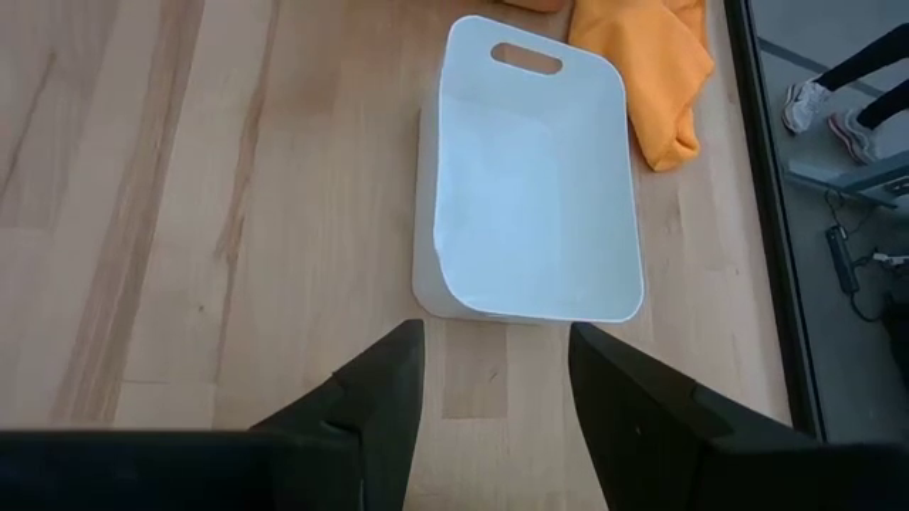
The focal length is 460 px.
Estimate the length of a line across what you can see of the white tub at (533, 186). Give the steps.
Real span: about 14.9 cm
Edge pixels: (418, 165), (632, 175)
Apparent span = sqrt((632 - 418)^2 + (175 - 165)^2) = 214 px
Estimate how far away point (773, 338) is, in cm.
44.7
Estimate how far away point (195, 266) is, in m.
0.275
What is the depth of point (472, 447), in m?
0.312
